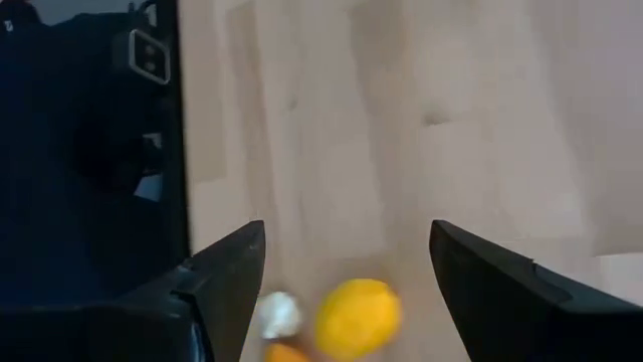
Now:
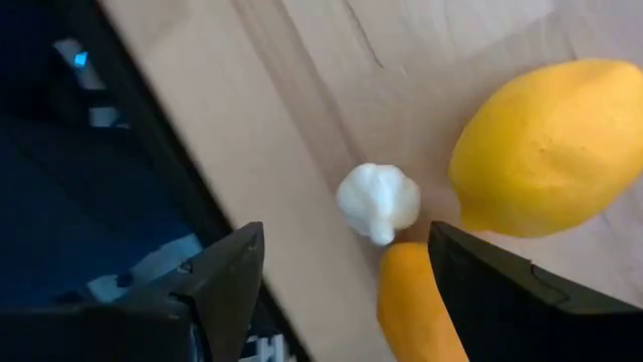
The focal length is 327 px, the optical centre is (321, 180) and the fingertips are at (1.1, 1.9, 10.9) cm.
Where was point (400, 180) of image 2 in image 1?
[292, 308]
